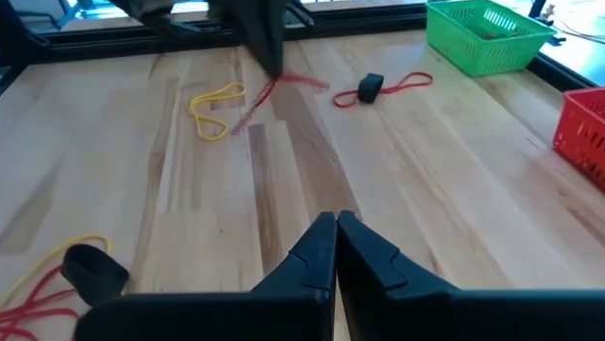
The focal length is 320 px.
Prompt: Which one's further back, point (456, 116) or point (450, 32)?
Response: point (450, 32)

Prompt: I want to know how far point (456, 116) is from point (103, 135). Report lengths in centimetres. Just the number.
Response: 40.7

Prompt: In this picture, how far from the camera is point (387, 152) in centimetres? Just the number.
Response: 32.9

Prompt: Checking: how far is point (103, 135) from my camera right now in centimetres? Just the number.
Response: 35.8

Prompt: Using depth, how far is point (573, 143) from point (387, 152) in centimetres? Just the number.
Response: 17.8

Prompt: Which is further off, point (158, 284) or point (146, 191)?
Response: point (146, 191)

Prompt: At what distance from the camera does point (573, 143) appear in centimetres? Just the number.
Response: 30.1

